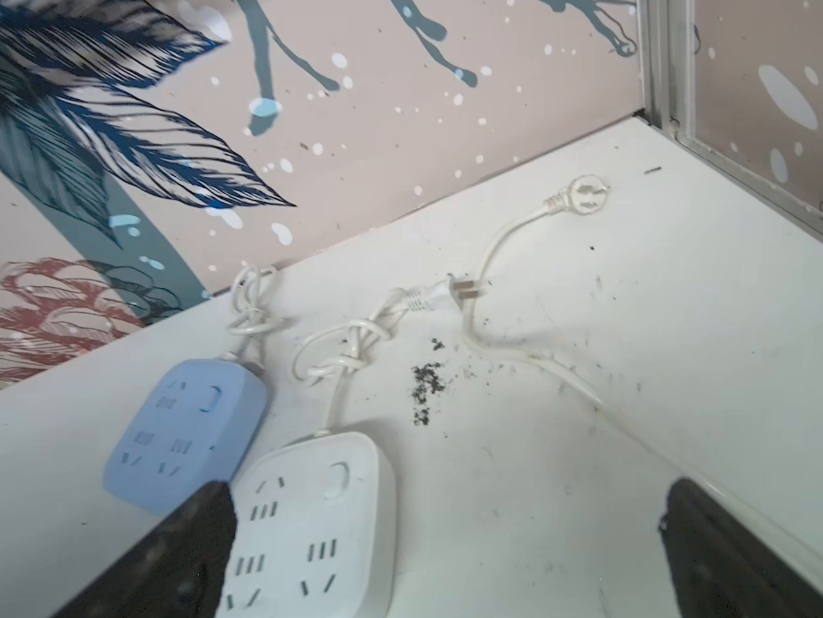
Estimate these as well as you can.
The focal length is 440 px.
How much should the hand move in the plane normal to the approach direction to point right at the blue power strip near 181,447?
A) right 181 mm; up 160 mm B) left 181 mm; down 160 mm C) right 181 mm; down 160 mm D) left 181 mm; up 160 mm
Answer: B
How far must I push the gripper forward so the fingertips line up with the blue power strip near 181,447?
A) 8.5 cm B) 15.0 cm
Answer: B
